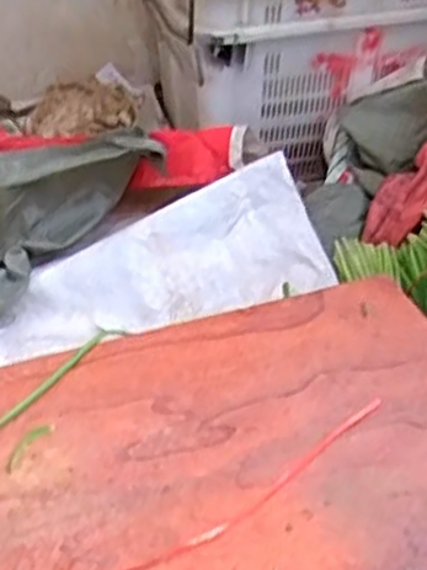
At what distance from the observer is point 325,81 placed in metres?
1.67

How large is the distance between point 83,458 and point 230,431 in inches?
5.38

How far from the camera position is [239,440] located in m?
0.72

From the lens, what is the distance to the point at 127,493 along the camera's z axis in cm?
66.3

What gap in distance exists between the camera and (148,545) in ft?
2.05

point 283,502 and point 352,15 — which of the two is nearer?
point 283,502

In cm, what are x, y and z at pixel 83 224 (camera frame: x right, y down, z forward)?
(-25.6, -11.7, 156.7)

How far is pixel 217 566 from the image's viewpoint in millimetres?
613

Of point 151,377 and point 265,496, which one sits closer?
point 265,496

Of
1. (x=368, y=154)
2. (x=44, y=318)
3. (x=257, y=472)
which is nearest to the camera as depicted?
(x=257, y=472)

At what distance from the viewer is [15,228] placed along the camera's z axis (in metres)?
1.49

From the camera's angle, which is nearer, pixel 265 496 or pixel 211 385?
pixel 265 496

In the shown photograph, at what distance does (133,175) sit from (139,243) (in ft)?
0.64

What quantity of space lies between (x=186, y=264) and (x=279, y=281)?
0.17 m

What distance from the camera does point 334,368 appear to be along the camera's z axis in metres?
0.80

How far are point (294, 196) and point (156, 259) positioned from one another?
0.883 feet

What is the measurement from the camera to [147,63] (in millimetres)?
2178

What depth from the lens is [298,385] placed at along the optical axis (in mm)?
774

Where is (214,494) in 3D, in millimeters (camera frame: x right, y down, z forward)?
(1, 178, 671)

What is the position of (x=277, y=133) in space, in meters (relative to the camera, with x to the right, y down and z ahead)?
(0.135, -0.319, 1.700)

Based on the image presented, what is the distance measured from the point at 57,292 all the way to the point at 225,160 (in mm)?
402

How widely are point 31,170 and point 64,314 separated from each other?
0.850 feet

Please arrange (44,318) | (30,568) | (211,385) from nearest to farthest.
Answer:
(30,568), (211,385), (44,318)
